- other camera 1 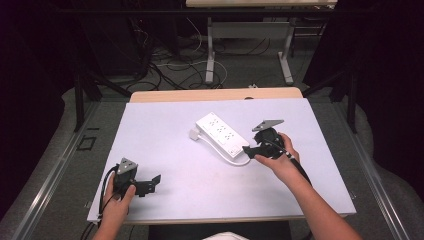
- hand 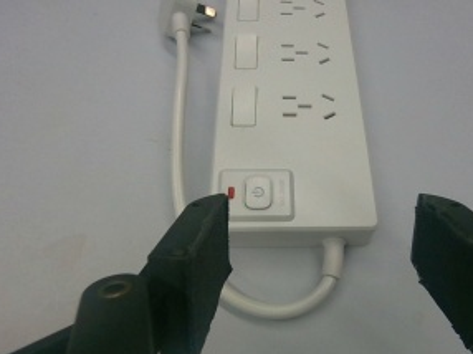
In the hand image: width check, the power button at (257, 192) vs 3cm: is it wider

No

